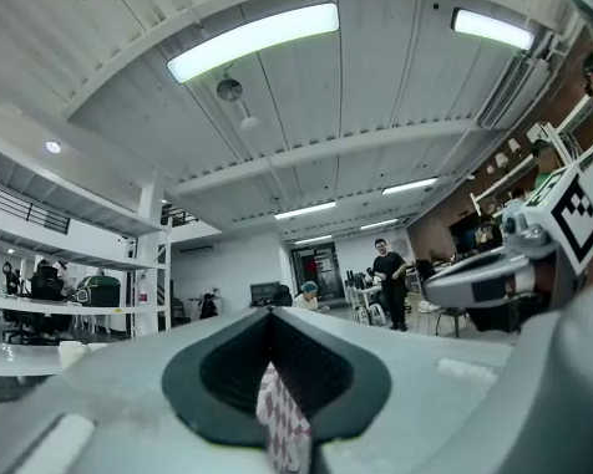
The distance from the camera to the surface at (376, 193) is 4.13 m.
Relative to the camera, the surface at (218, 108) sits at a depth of 1.52 m.
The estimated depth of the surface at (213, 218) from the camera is 3.66 m.
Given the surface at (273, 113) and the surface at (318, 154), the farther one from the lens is the surface at (318, 154).
